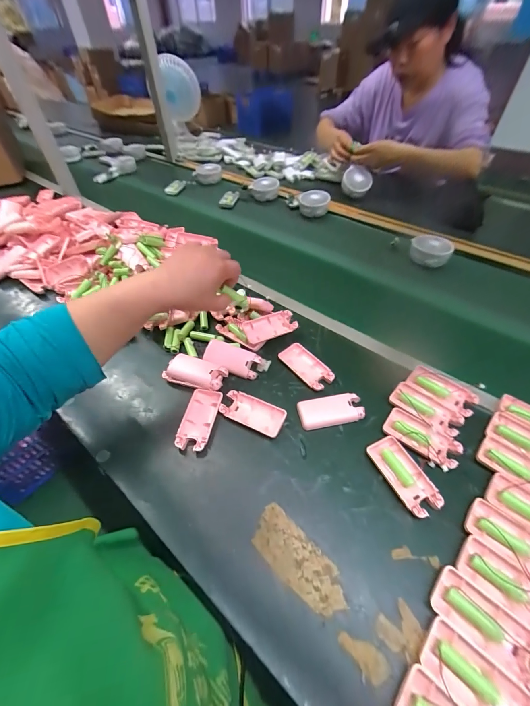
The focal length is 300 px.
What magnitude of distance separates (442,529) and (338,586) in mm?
137

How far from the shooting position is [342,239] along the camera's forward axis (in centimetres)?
80.4

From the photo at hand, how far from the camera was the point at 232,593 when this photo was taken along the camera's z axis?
0.31 meters

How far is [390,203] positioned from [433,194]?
11.0cm

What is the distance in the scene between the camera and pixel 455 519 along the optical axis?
0.35 metres

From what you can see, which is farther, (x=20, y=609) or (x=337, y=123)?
(x=337, y=123)

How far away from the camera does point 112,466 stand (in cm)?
40.6

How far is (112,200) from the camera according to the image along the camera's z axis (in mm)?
1173

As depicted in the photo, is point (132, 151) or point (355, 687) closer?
point (355, 687)

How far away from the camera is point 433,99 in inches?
34.13

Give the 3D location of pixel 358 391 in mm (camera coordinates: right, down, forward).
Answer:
(147, 60, 470)

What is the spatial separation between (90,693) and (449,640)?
0.31 metres

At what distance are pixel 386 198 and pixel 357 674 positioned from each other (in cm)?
101.4

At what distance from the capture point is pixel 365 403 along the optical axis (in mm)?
454

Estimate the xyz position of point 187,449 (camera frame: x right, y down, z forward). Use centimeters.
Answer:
(-10.8, 13.5, 41.7)

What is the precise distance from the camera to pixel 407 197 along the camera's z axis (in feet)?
2.84

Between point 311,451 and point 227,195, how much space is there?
865 mm

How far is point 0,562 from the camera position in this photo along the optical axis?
0.16 metres

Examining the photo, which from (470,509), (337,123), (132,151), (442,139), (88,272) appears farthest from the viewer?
(132,151)

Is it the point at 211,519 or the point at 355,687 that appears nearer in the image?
the point at 355,687

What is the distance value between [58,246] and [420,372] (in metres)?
0.84

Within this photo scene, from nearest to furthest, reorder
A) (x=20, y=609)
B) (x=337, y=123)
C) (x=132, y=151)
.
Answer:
1. (x=20, y=609)
2. (x=337, y=123)
3. (x=132, y=151)

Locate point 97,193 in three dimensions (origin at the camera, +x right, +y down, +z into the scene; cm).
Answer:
(-66.0, -63.0, 117.6)
